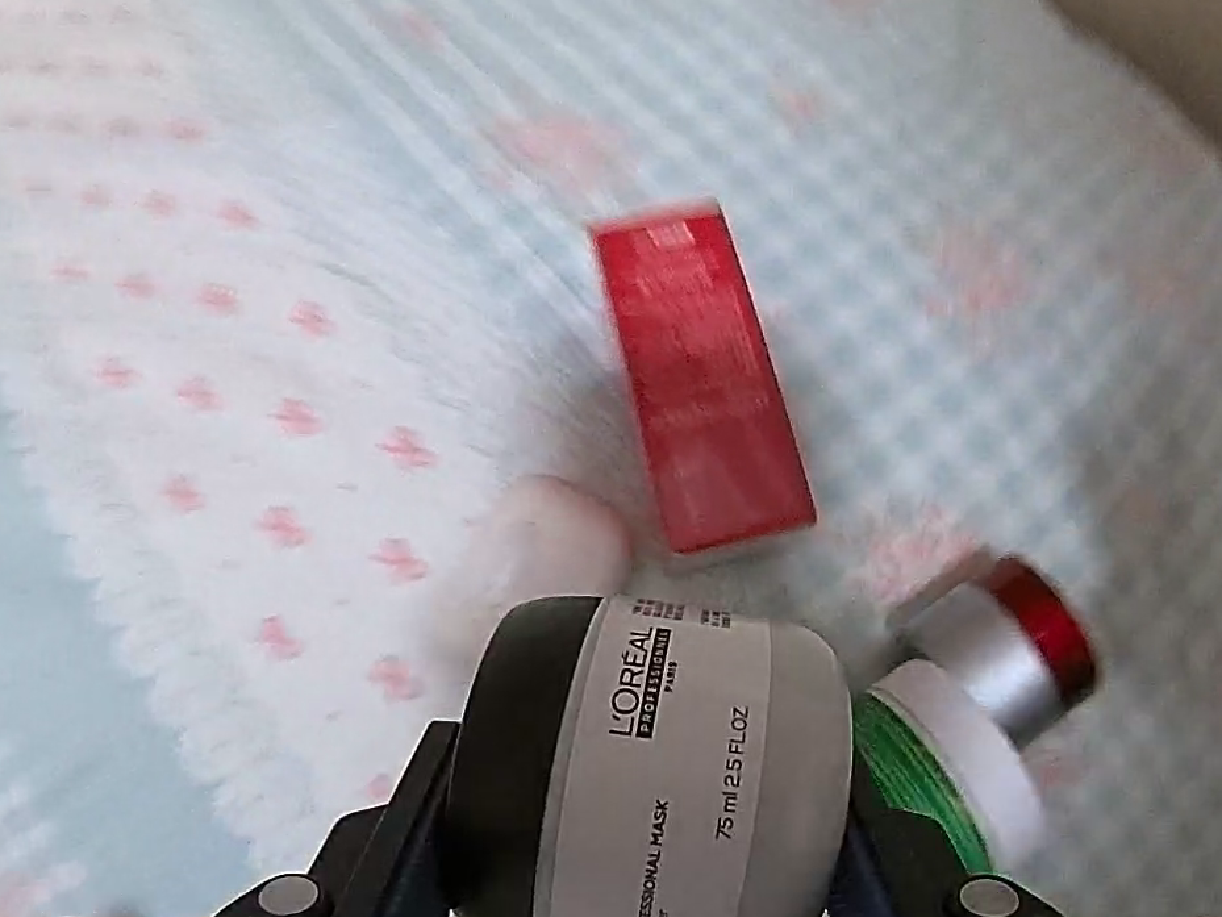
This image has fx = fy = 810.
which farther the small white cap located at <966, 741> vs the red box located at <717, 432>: red box
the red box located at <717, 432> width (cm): 4.1
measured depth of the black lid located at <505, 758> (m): 0.093
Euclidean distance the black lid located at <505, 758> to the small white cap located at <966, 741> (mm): 138
